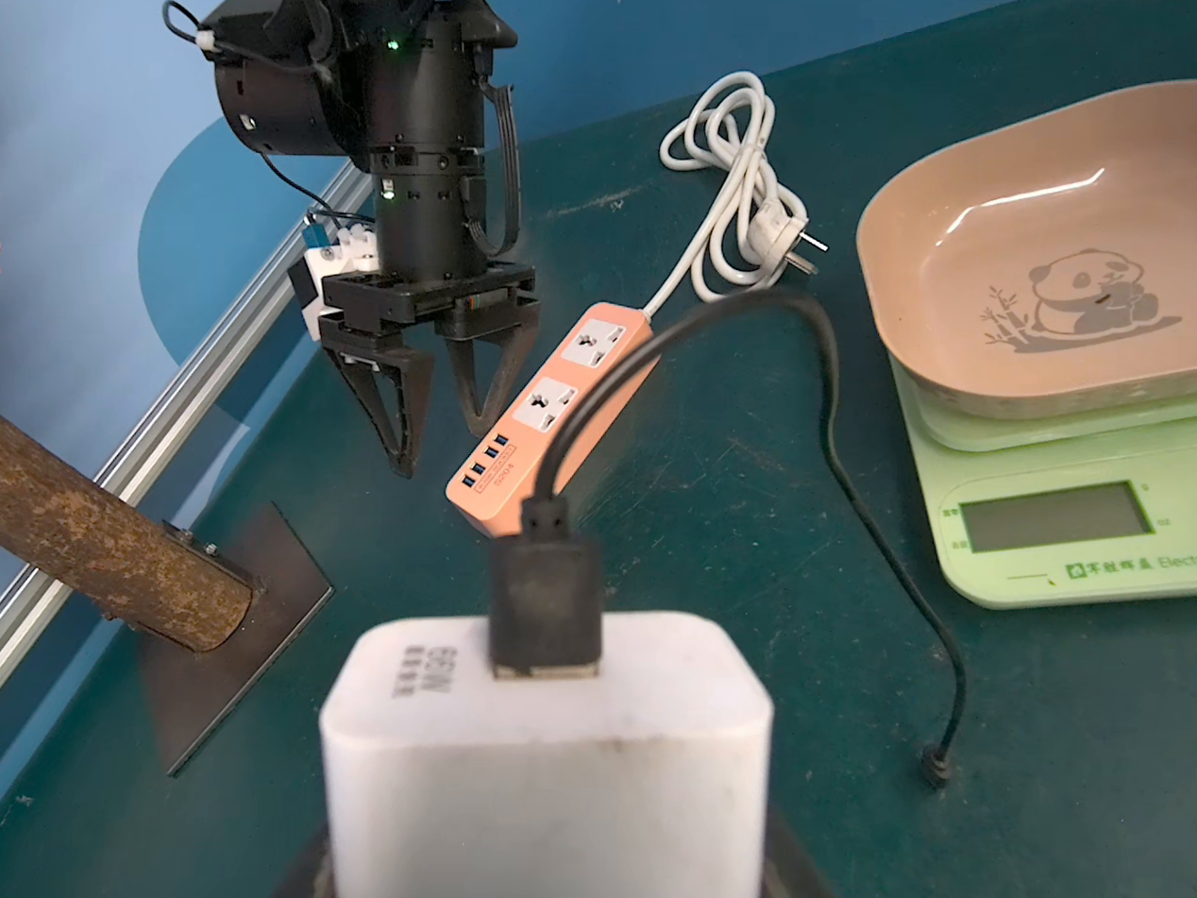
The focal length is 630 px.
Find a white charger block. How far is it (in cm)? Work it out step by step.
Pixel: (547, 814)
Edge pixels: (327, 782), (767, 782)
Apparent span = 767 − 327 = 440 px
Physical span ≈ 4.6 cm
Depth = focal length × physical span ÷ apparent span = 630 × 4.6 ÷ 440 = 6.6 cm
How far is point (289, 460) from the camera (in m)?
0.524
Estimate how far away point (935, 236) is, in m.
0.293
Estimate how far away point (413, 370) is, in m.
0.285
